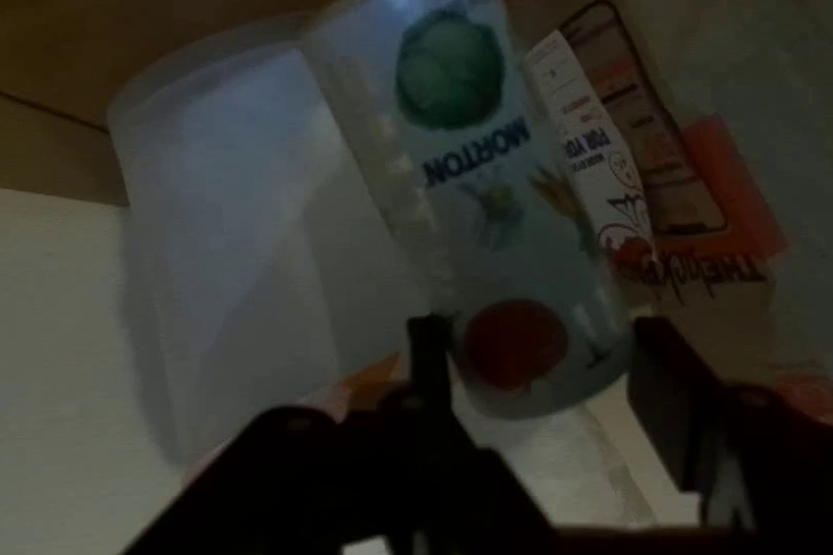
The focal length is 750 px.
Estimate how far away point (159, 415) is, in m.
0.604
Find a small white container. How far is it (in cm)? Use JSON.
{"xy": [479, 188], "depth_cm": 14.7}
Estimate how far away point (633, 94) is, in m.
0.308
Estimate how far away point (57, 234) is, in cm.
59.3
